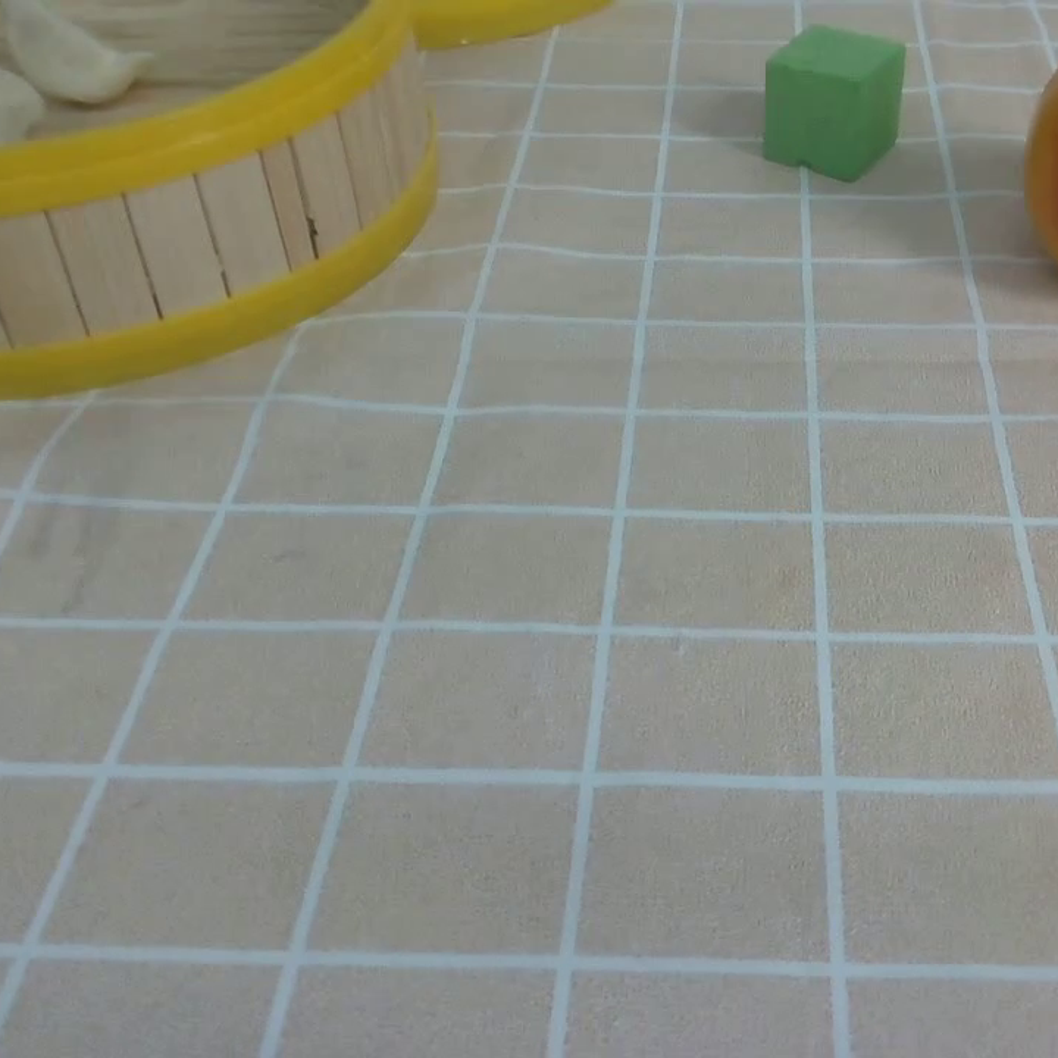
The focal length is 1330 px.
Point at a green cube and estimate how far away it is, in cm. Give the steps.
Pixel: (838, 71)
Edges: (766, 95), (900, 112)
Apparent size = √((900 - 766)² + (112 - 95)²) = 135 px
True size ≈ 4.5 cm
Depth = focal length × true size / apparent size = 1330 × 4.5 / 135 = 44.3 cm
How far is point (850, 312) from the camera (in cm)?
39.2
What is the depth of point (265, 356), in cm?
37.9
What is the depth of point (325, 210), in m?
0.378
